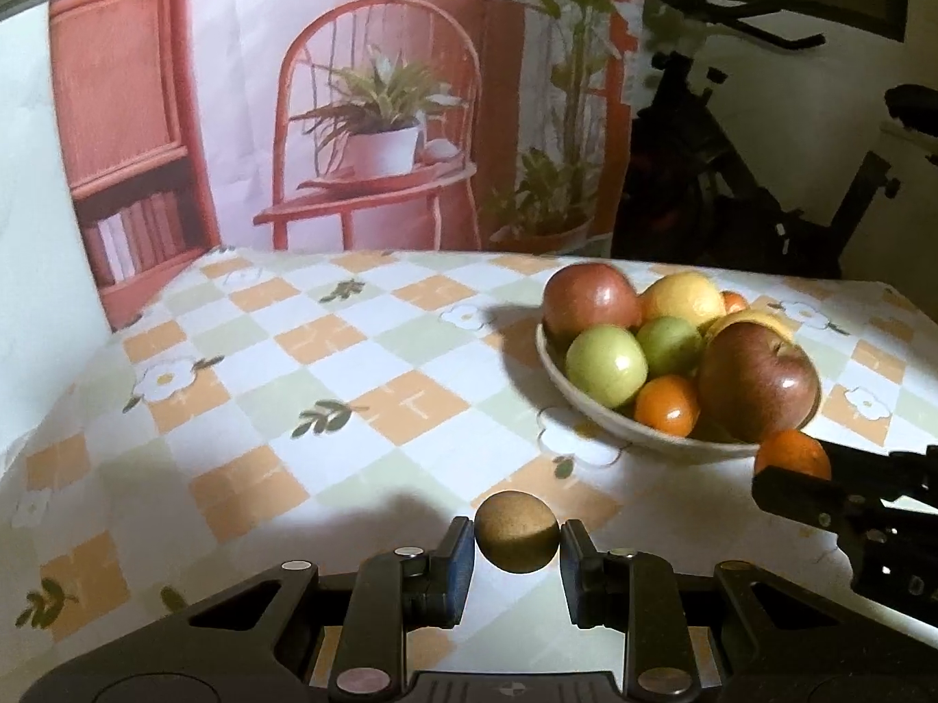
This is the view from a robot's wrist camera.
Input: Give me the range from the camera to the small round fruit @ 667,405. Measure in mm. Digits only.
Output: 270
Input: For this photo, is the lemon @ 689,297 or the orange @ 796,451 closer to the camera?
Output: orange
Input: For my lab report, what is the width of the small round fruit @ 667,405? Measure in mm. Digits only.
Output: 36
Input: Give an estimate of the distance between the bowl @ 708,445 and the orange @ 796,451. Measure in mm. Digits only.
Output: 69
Input: Along the viewing direction, how far away is the bowl? Measure in mm. Digits only.
Output: 258
